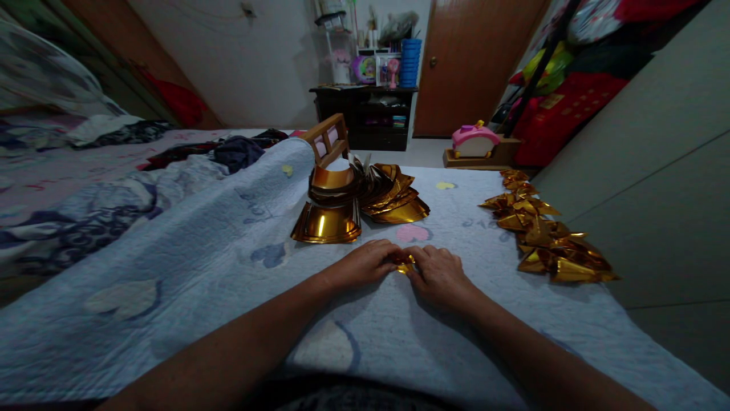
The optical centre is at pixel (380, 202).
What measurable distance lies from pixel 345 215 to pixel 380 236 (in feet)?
0.31

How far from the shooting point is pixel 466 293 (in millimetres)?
226

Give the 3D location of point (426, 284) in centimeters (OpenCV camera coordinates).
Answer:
(6.5, 15.4, 25.0)

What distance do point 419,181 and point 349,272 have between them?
0.40 meters

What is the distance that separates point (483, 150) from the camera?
3.381 ft

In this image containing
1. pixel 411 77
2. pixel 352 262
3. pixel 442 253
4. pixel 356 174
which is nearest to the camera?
pixel 352 262

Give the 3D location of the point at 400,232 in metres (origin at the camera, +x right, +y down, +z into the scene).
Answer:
(0.043, 0.086, 0.380)

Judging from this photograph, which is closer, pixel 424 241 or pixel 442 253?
pixel 442 253

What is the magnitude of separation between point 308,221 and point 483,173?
1.801 feet

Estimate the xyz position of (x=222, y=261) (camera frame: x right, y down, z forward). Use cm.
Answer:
(-31.9, 15.7, 35.7)

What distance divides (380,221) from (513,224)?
28.0 centimetres

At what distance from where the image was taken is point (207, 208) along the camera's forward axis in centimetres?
34.5

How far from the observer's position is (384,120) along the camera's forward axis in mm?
1710

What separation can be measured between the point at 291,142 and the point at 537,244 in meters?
0.73

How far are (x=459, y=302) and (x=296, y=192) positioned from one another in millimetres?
567

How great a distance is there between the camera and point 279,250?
0.35 m

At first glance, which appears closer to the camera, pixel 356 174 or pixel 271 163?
pixel 356 174

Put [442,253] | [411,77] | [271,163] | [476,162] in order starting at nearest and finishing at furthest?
[442,253]
[271,163]
[476,162]
[411,77]

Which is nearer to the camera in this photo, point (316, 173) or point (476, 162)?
point (316, 173)

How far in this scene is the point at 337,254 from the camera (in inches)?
13.40

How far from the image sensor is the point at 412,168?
0.62 m

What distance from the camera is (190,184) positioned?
0.40 meters

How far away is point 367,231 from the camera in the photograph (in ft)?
1.26
